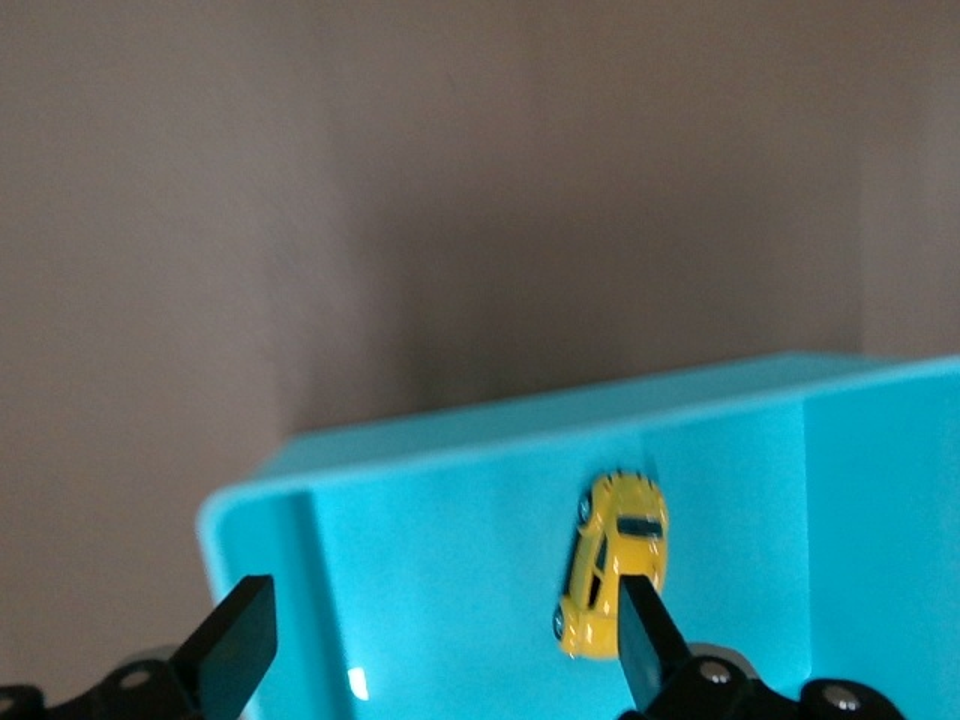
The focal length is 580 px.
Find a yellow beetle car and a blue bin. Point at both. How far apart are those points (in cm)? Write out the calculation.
Yellow beetle car: at (621, 513), depth ≈ 29.5 cm
Blue bin: at (411, 539), depth ≈ 31.3 cm
Gap across the image ≈ 11.1 cm
Depth gap = 31.3 − 29.5 = 1.8 cm
Distance = √(gap across the image² + depth gap²) = √(11.1² + 1.8²) = 11.2 cm
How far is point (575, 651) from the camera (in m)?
0.31
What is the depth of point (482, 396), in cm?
31.0
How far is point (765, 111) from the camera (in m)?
0.32
